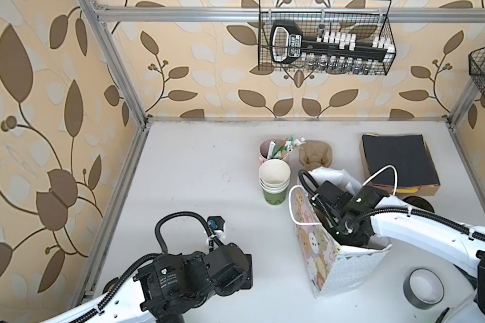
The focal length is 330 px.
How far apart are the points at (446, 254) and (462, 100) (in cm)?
85.9
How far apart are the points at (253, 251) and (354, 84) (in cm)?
65.4
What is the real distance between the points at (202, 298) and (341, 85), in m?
0.843
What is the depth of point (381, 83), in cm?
113.7
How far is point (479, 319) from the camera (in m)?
0.532
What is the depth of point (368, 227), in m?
0.592
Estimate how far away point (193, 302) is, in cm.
51.1
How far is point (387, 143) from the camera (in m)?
1.086
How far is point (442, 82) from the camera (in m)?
1.135
